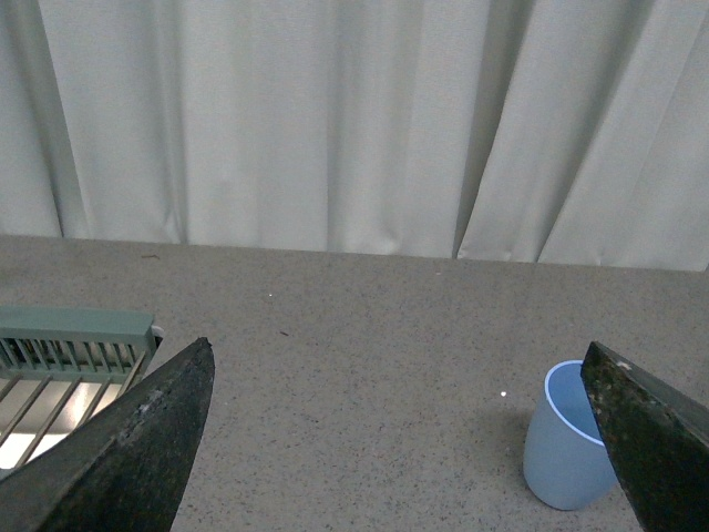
Q: In the end effector frame, what up/down move lines me up with the blue cup? Measure in meters.
A: down by 0.178 meters
Q: Robot self-check: advance 0.24 meters in gripper direction; still short of the blue cup?
A: no
Q: How far apart sideways are the gripper tips and the blue cup, and in what direction? Measure in meters.
A: right by 0.135 meters
